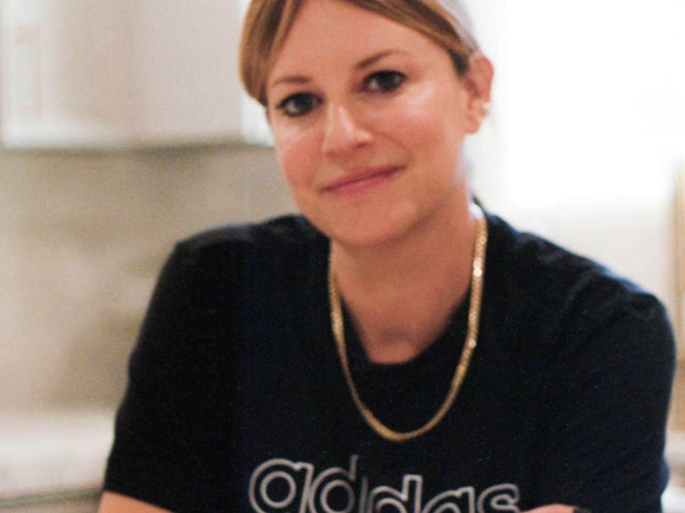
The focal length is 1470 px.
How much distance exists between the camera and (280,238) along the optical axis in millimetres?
1572

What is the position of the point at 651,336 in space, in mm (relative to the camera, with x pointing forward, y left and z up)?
(1354, -285, -74)

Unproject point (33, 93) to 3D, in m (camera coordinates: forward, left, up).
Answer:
(3.15, 0.65, 0.35)

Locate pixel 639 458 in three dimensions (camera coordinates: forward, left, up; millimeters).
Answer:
(1283, -260, -177)

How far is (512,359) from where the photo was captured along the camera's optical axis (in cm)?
140

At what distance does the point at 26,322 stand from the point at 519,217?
119 cm

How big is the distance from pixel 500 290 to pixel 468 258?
0.05m

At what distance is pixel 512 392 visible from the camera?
1.38 metres

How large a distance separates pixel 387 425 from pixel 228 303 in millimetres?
232

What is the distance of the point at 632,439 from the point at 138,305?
2584 mm

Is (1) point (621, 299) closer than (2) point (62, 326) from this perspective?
Yes

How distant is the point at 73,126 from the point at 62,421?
660 mm

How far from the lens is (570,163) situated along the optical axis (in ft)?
11.0

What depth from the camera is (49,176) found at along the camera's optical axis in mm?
3545

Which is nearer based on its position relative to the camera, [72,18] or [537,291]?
[537,291]

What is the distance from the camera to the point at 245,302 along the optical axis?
1.53 m

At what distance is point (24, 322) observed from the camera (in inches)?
138

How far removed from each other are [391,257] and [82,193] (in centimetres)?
228

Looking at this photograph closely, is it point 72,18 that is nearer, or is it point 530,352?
point 530,352

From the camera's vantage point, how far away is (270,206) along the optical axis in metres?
3.65

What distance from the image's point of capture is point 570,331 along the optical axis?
138 cm
